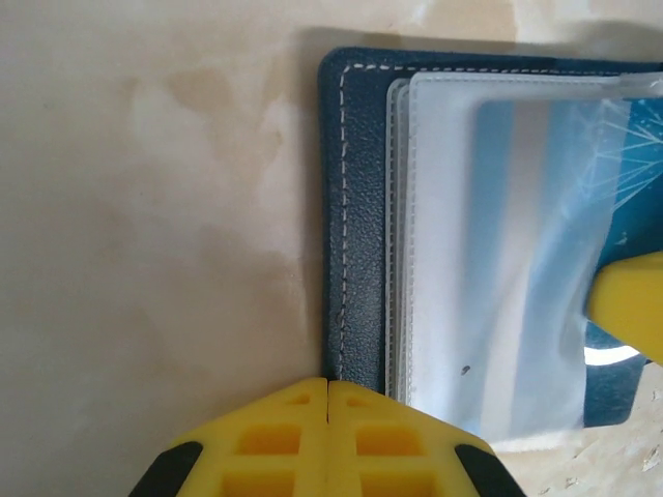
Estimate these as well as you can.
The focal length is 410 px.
the table at <155, 206> depth value:
2.7 inches.
depth at the card holder at <356, 228>:
3.2 inches.
Euclidean the table at <155, 206>–the card holder at <356, 228>:
1.5 inches.
